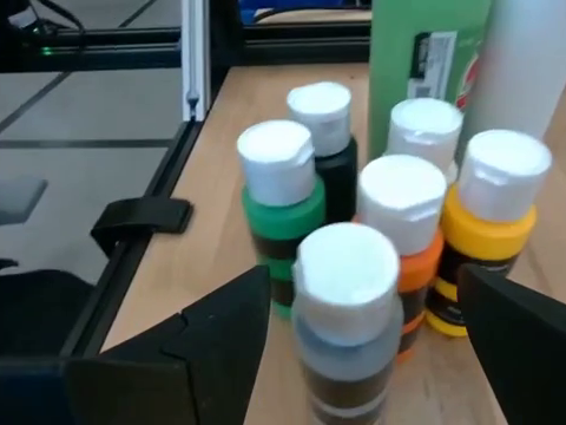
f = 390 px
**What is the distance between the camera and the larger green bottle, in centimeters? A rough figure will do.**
15 centimeters.

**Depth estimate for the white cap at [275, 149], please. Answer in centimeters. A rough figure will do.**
13 centimeters.

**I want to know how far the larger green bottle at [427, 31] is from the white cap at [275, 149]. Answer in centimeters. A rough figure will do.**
8 centimeters.

